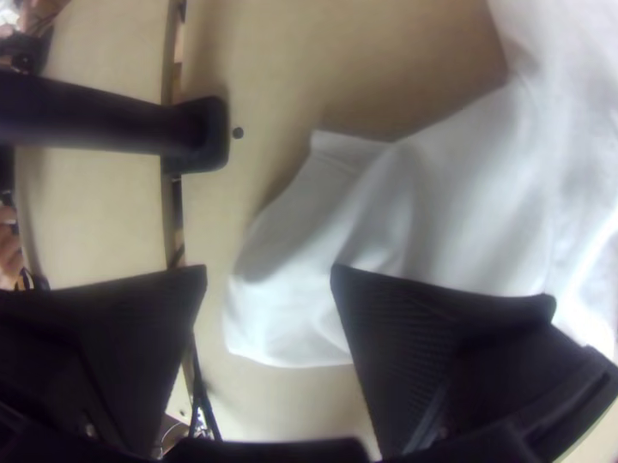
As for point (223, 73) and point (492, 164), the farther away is point (223, 73).
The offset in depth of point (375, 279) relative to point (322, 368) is -79 millimetres.
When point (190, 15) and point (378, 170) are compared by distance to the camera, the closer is point (378, 170).
